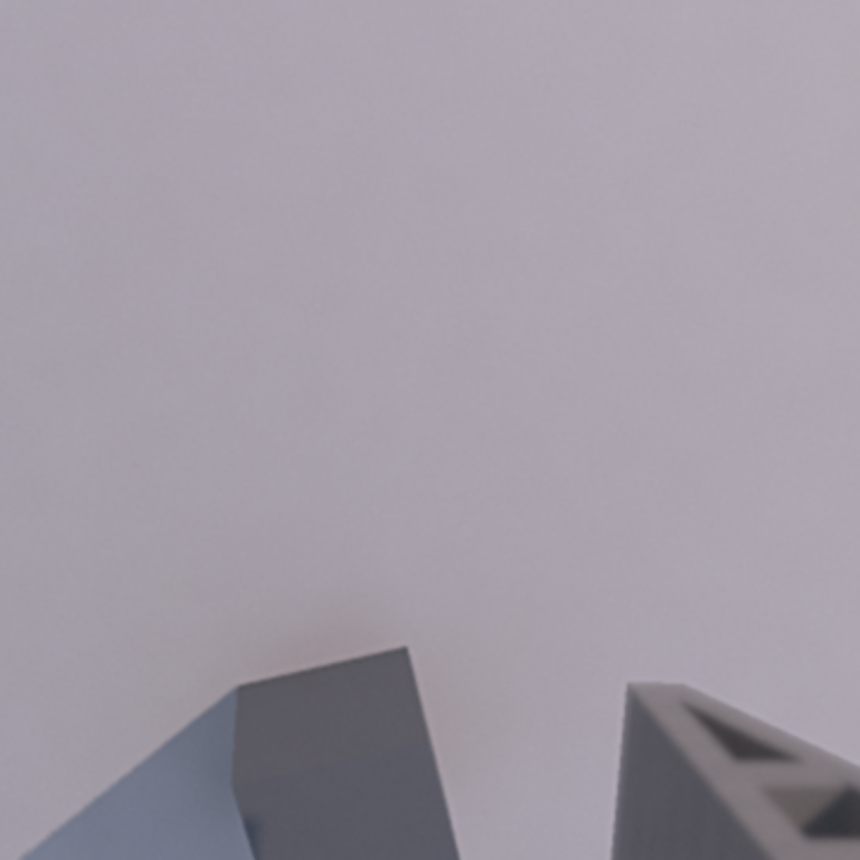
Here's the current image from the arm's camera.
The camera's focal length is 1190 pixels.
depth of the cube at x=345, y=799
Answer in a sentence.

The camera sees the cube at x=345, y=799 at a depth of 11.9 cm.

What's the left-right separation from the fingertips to pixel x=761, y=694? Answer in a sentence.

Centering the tool tip on pixel x=761, y=694 calls for a sideways translation of 6.6 cm to the right.

In the end effector frame, what up/down move lines me up with the cube at x=345, y=799? Answer in a sentence.

Looking through the wrist camera, the vertical separation between the gripper's forward line and the cube at x=345, y=799 is 1.8 cm down.

whats the distance gripper tips -> pixel x=604, y=77
Answer in a sentence.

The distance separating pixel x=604, y=77 from the fingertips is 8.0 cm.

